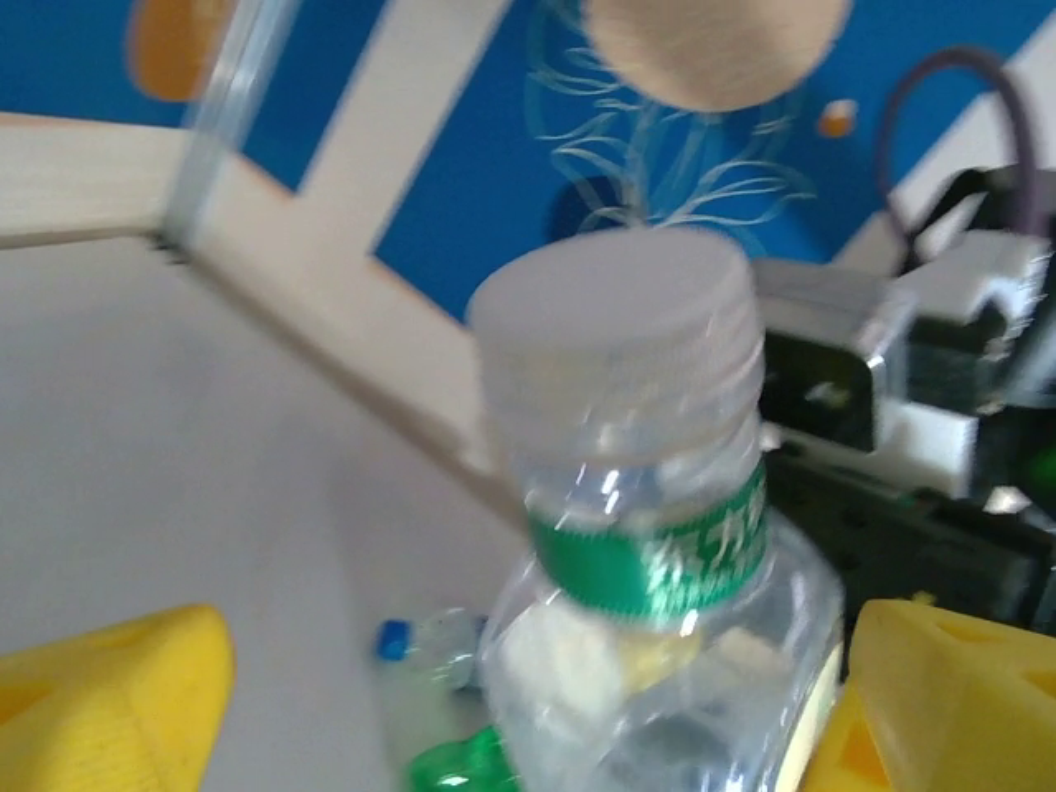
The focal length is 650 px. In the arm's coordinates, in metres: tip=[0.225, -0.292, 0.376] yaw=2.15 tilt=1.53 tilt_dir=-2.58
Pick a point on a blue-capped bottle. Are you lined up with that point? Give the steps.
Blue-capped bottle: at (405, 644)
Where the gripper would land, going straight down: below the image
Gap right in the image ≈ 0.084 m
Gap up in the image ≈ 0.281 m
Image right, in the arm's axes = (cos(yaw), sin(yaw)) = (cos(2.15), sin(2.15)) = (-0.547, 0.837)
Image up, in the arm's axes = (-sin(yaw), cos(yaw)) = (-0.837, -0.547)
Move = gap right × image right + gap up × image up = 0.084 × (-0.547, 0.837) + 0.281 × (-0.837, -0.547) = (-0.281, -0.083) m
Target = tip + move = (0.225, -0.292) + (-0.281, -0.083) = (-0.056, -0.375) m
Length of the move = √((-0.281)² + (-0.083)²) = 0.293 m
Lined up (within 0.02 m)? 0.293 ≥ 0.02, so no
